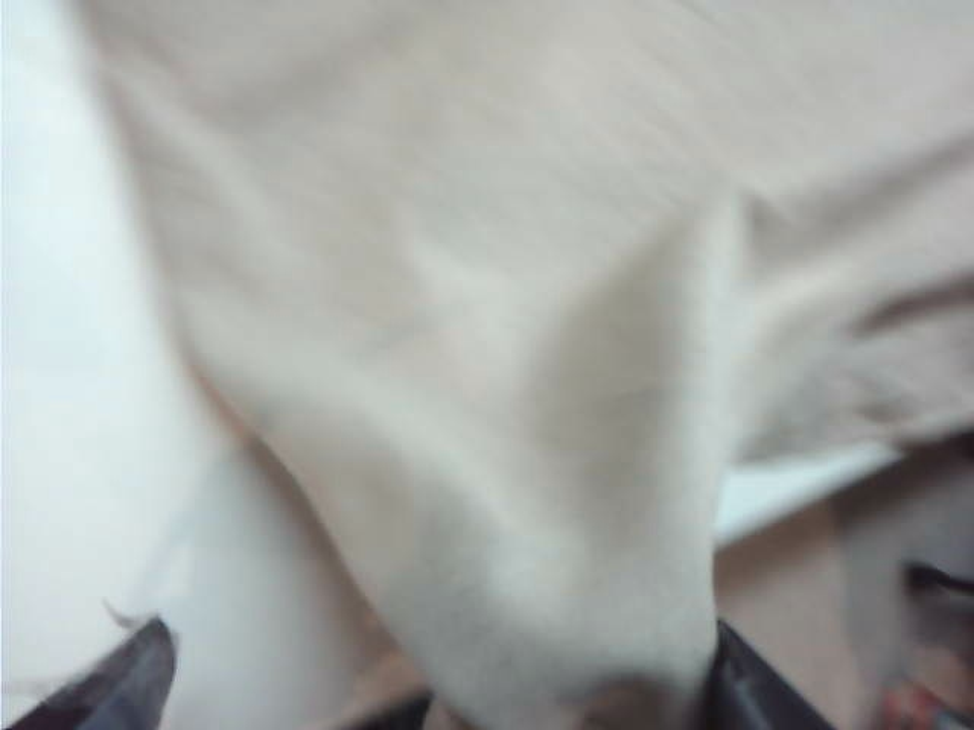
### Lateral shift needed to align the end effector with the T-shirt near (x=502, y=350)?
0.4 inches right

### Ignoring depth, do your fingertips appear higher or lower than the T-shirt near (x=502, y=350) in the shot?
lower

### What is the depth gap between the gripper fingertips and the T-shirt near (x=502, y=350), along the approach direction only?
4.1 inches

